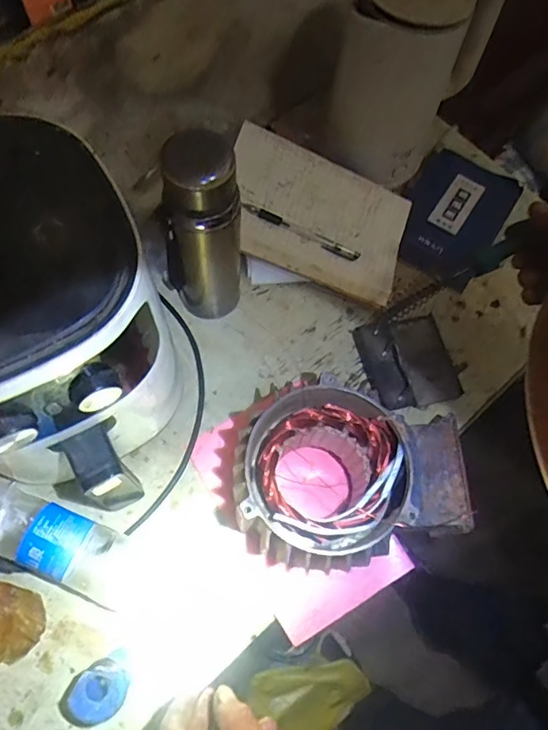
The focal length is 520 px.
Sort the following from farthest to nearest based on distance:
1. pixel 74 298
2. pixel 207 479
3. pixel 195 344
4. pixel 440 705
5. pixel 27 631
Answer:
pixel 440 705 → pixel 195 344 → pixel 207 479 → pixel 27 631 → pixel 74 298

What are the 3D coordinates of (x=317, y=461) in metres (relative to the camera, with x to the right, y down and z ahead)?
(0.049, 0.109, 0.579)

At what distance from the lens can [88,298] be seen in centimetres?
34.5

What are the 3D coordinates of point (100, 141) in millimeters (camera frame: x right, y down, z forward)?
(-196, -253, 585)

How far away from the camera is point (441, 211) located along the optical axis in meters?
0.718

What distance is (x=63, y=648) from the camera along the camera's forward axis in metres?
0.503

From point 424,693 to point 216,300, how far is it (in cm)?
99.3

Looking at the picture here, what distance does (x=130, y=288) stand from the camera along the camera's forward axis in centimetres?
35.0

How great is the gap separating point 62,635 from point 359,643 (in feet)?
2.767

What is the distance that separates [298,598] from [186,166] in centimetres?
42.6

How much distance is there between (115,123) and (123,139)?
0.028 metres

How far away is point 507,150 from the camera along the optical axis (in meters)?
1.120

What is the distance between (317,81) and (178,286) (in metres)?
0.389

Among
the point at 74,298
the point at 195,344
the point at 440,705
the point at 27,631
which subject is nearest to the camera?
the point at 74,298

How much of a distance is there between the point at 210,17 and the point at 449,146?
38.3cm

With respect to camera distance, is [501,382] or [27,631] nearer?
[27,631]

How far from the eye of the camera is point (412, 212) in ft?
2.333

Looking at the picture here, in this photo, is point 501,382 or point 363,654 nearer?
point 501,382

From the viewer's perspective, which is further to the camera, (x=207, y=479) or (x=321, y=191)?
(x=321, y=191)

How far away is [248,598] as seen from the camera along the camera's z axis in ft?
1.734

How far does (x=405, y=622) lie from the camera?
117.6 centimetres

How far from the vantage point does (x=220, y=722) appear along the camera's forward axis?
38.3cm

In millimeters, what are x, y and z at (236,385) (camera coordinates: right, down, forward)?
(-45, 24, 613)
